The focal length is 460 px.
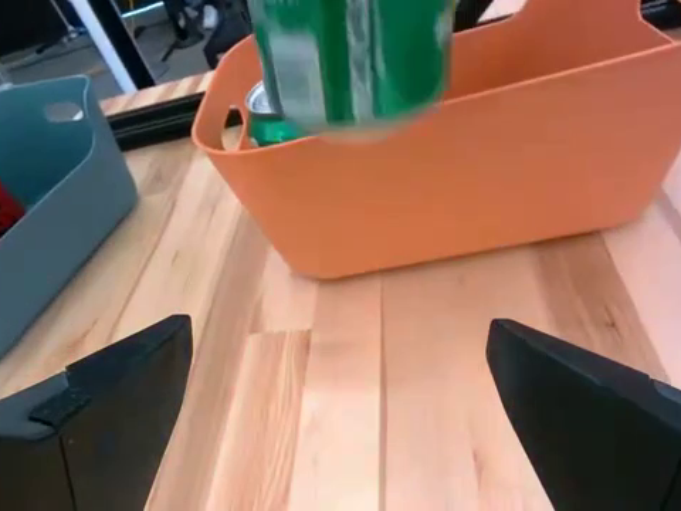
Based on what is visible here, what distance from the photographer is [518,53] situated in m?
0.377

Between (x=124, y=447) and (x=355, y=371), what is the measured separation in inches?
8.06

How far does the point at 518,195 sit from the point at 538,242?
0.161 feet

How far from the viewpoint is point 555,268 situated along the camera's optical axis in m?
0.287

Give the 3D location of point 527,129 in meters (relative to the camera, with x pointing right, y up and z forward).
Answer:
(0.091, 0.061, 0.233)

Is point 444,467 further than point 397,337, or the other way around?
point 397,337

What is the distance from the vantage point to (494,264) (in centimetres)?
30.1

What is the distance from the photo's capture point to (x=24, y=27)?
10.650 ft

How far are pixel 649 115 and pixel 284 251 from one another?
210mm

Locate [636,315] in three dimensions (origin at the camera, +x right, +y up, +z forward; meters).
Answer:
(0.155, -0.032, 0.253)

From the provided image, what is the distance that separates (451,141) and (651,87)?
8.8 cm

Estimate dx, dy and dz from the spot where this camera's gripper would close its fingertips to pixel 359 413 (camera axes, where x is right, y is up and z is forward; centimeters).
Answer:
(0.9, -6.5, 13.9)

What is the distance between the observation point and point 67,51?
3.473m

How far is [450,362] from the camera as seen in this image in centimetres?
25.9

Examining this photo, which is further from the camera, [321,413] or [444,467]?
[321,413]

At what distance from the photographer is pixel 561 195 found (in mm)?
268

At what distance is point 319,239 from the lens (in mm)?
297

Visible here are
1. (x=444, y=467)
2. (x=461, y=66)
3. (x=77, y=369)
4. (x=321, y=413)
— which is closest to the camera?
(x=77, y=369)

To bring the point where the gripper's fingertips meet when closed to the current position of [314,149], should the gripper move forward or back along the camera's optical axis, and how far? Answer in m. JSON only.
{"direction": "forward", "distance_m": 0.130}

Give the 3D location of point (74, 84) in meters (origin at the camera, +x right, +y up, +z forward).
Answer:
(-0.270, 0.174, 0.443)

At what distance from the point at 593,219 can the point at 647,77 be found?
0.300 ft

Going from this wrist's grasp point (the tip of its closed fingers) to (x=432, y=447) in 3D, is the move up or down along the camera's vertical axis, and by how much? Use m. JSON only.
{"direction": "down", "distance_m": 0.074}

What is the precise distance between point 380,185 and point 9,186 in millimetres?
474

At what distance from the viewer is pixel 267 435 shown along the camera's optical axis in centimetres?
25.2

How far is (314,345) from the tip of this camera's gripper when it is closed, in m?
0.184

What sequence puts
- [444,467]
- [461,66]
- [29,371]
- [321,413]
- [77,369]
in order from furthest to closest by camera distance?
[461,66], [29,371], [321,413], [444,467], [77,369]

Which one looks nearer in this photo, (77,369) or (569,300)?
(77,369)
